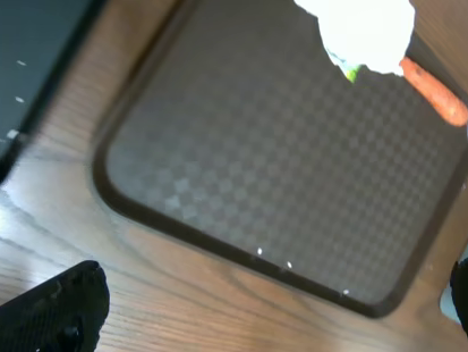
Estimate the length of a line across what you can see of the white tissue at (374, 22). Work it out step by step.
True span: about 9.1 cm
Endpoints: (321, 36), (414, 13)
Apparent span = sqrt((414 - 321)^2 + (36 - 13)^2) = 96 px
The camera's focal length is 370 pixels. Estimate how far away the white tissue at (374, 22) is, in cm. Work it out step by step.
Depth = focal length * true span / apparent span = 370 * 9.1 / 96 = 35.1 cm
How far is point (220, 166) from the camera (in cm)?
33.2
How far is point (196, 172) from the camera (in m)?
0.322
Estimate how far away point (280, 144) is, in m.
0.358
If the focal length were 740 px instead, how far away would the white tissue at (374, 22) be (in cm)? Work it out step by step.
Depth = focal length * true span / apparent span = 740 * 9.1 / 96 = 70.1 cm
